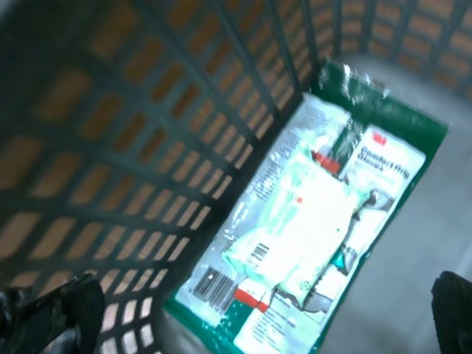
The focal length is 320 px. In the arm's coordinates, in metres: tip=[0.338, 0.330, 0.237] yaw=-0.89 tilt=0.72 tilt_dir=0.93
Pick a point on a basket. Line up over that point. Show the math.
Basket: at (102, 147)
Going straight down, the gripper lands at: (312, 267)
Offset right in the picture ≈ -0.100 m
Offset up in the picture ≈ 0.064 m
Picture right, in the arm's axes = (cos(yaw), sin(yaw)) = (cos(-0.89), sin(-0.89)) = (0.629, -0.777)
Picture up, in the arm's axes = (-sin(yaw), cos(yaw)) = (0.777, 0.629)
Move = offset right · picture right + offset up · picture up = -0.100 · (0.629, -0.777) + 0.064 · (0.777, 0.629) = (-0.013, 0.118) m
Target = tip + move = (0.338, 0.330) + (-0.013, 0.118) = (0.325, 0.448) m
Distance to move = √((-0.013)² + 0.118²) = 0.119 m
Lined up to begin with (within 0.02 m)? 0.119 ≥ 0.02, so no
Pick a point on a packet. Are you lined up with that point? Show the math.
Packet: at (300, 216)
Going straight down, the gripper lands at: (312, 267)
Offset right in the picture ≈ -0.009 m
Offset up in the picture ≈ 0.041 m
Picture right, in the arm's axes = (cos(yaw), sin(yaw)) = (cos(-0.89), sin(-0.89)) = (0.629, -0.777)
Picture up, in the arm's axes = (-sin(yaw), cos(yaw)) = (0.777, 0.629)
Move = offset right · picture right + offset up · picture up = -0.009 · (0.629, -0.777) + 0.041 · (0.777, 0.629) = (0.026, 0.033) m
Target = tip + move = (0.338, 0.330) + (0.026, 0.033) = (0.364, 0.363) m
Distance to move = √(0.026² + 0.033²) = 0.042 m
Lined up (within 0.02 m)? 0.042 ≥ 0.02, so no
